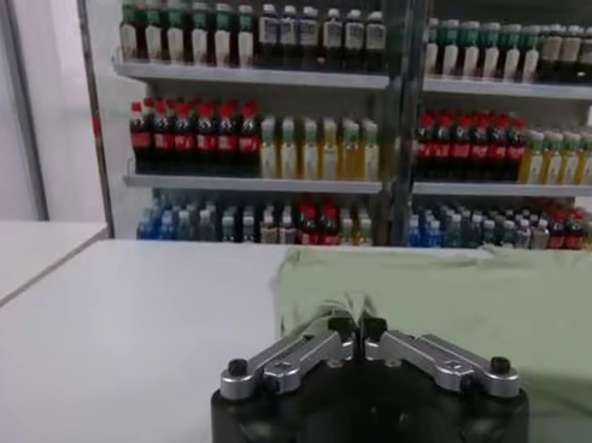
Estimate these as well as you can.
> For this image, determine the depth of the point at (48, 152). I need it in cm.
212.7 cm
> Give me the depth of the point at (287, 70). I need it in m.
1.323 m
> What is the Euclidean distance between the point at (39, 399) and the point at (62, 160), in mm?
2123 mm
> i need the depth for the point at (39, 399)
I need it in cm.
32.0 cm
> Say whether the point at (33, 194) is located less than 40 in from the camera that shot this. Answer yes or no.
No
